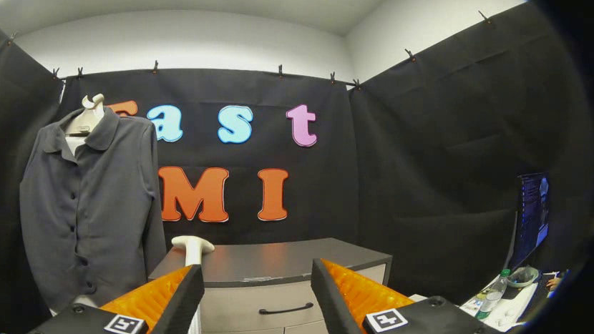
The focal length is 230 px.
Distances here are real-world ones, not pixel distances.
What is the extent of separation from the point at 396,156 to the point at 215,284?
121.3 cm

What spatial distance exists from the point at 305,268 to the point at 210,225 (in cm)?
82.4

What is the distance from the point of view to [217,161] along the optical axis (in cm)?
123.5

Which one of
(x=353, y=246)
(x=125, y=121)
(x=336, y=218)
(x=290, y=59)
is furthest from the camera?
(x=290, y=59)

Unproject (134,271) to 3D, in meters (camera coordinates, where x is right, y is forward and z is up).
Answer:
(-0.369, 0.401, -0.287)

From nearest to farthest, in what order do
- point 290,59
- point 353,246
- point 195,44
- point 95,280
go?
point 95,280, point 353,246, point 195,44, point 290,59

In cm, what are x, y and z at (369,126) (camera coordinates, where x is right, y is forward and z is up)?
(48.9, 149.1, 30.1)

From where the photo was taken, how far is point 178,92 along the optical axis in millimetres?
1230

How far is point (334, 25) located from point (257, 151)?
7.162ft

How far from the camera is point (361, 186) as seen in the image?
1534 mm

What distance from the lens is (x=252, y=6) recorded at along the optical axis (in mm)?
1917

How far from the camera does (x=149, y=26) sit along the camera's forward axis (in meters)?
1.549

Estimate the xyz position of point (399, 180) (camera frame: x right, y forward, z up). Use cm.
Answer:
(59.4, 125.9, -8.6)

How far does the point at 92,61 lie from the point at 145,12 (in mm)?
907

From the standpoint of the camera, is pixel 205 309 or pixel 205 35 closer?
pixel 205 309

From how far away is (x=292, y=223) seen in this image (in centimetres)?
132.1

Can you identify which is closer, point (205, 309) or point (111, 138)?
point (205, 309)

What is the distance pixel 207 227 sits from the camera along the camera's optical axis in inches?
45.62

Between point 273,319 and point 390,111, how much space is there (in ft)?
4.457

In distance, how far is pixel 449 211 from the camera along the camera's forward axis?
958 millimetres

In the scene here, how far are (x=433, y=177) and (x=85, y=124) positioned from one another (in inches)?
57.36

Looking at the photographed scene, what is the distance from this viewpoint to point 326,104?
1559 millimetres

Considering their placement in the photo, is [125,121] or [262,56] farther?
[262,56]
